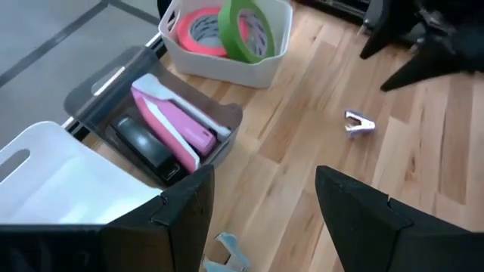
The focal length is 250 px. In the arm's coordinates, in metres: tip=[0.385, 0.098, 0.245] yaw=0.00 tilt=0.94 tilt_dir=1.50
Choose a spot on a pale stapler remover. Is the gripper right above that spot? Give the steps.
Pale stapler remover: pixel (235, 258)
Where the gripper would land: (236, 256)
Gap right in the picture ≈ -0.001 m
Gap up in the picture ≈ -0.001 m
Picture right, in the arm's axes = (cos(yaw), sin(yaw)) = (cos(0.00), sin(0.00)) = (1.000, 0.000)
Picture up, in the arm's axes = (-sin(yaw), cos(yaw)) = (0.000, 1.000)
Move = gap right * picture right + gap up * picture up = -0.001 * (1.000, 0.000) + (-0.001) * (0.000, 1.000) = (-0.001, -0.001) m
Goal = tip + move = (0.385, 0.098) + (-0.001, -0.001) = (0.384, 0.097) m
Length of the move = sqrt((-0.001)^2 + (-0.001)^2) = 0.001 m
Lined up (within 0.02 m)? 0.001 < 0.02, so yes
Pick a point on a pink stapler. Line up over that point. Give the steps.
Pink stapler: pixel (175, 124)
Where the gripper would land: (236, 256)
Gap right in the picture ≈ -0.091 m
Gap up in the picture ≈ 0.166 m
Picture right, in the arm's axes = (cos(yaw), sin(yaw)) = (cos(0.00), sin(0.00)) = (1.000, 0.000)
Picture up, in the arm's axes = (-sin(yaw), cos(yaw)) = (0.000, 1.000)
Move = gap right * picture right + gap up * picture up = -0.091 * (1.000, 0.000) + 0.166 * (0.000, 1.000) = (-0.091, 0.166) m
Goal = tip + move = (0.385, 0.098) + (-0.091, 0.166) = (0.294, 0.264) m
Length of the move = sqrt((-0.091)^2 + 0.166^2) = 0.189 m
Lined up before the move (within 0.02 m)? 0.189 >= 0.02, so no
